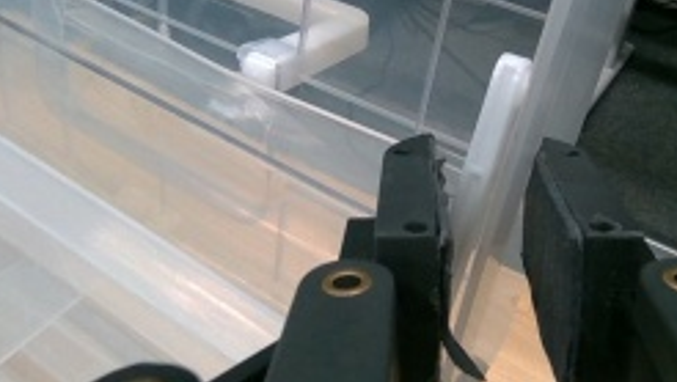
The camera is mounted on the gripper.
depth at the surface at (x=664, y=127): 1.329 m.
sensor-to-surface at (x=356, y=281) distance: 0.075 m.
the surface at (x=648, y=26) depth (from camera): 1.609 m.
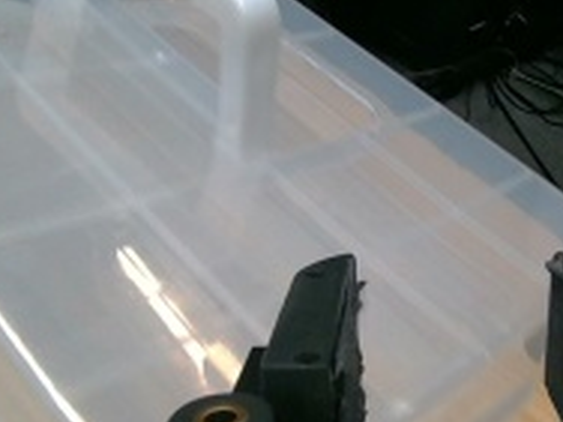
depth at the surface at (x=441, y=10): 1.600 m.
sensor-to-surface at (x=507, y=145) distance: 1.622 m.
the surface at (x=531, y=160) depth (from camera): 1.582 m.
